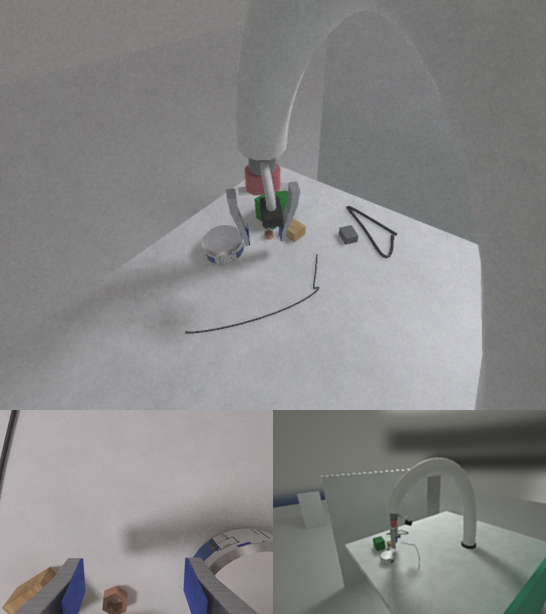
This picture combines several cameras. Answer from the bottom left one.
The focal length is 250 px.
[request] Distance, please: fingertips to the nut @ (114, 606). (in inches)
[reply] 2.7 in
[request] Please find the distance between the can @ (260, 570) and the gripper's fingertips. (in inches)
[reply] 3.3 in
